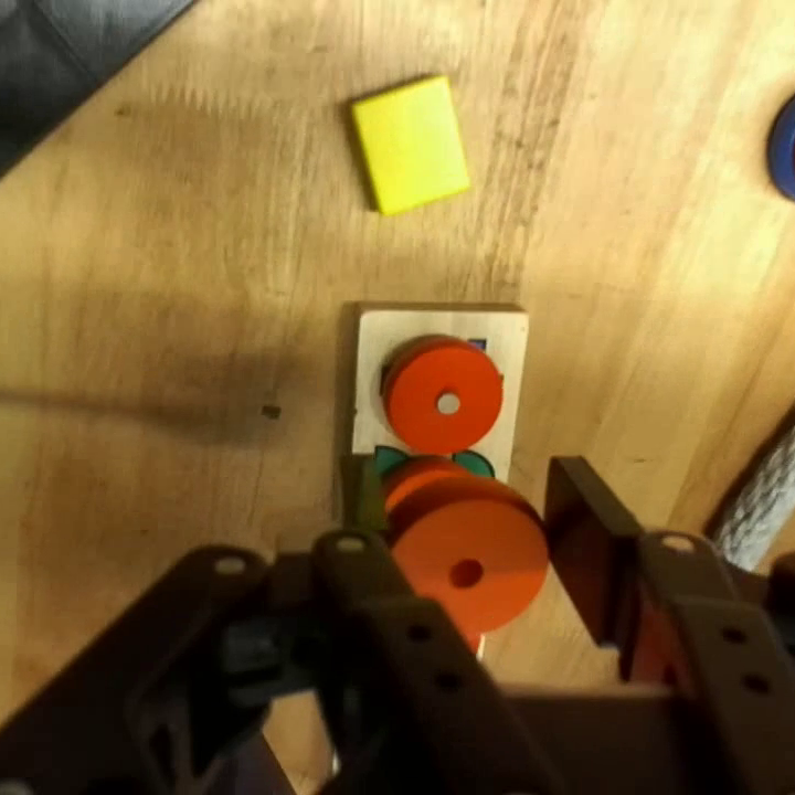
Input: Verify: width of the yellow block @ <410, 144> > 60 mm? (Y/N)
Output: N
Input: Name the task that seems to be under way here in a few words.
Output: Stacking round pieces onto pegs
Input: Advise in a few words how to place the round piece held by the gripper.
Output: Line up its hole with a peg, then lower it gently
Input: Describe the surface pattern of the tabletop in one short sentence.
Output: The tabletop has a streaky wood grain with some darker marks.
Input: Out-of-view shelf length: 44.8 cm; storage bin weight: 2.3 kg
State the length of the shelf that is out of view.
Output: The out-of-view shelf is 44.8 cm long.
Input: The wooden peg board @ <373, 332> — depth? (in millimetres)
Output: 246 mm
